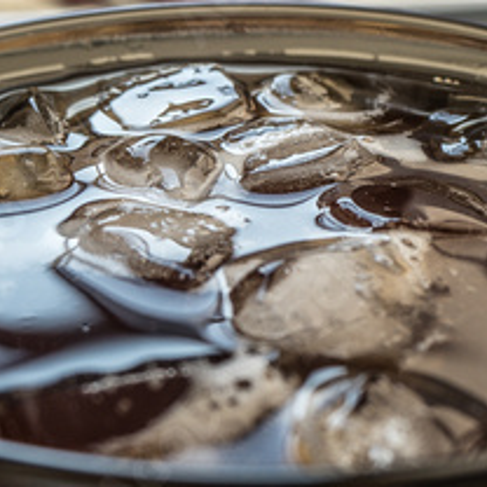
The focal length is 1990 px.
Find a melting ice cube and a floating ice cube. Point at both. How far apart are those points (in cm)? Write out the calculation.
Melting ice cube: pixel (343, 300), depth ≈ 17.1 cm
Floating ice cube: pixel (134, 403), depth ≈ 15.4 cm
Offset across the image ≈ 1.8 cm
Depth offset = 17.1 - 15.4 = 1.7 cm
Distance = √(offset across the image² + depth offset²) = √(1.8² + 1.7²) = 2.5 cm
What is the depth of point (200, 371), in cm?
15.9
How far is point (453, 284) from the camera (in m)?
0.174
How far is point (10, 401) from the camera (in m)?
0.154
